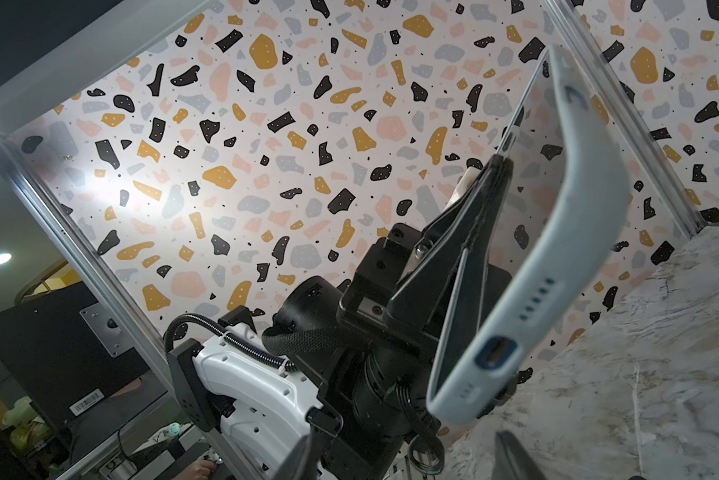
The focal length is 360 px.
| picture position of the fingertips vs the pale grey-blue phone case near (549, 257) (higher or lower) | Lower. |
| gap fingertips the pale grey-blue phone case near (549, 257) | 7 cm. |
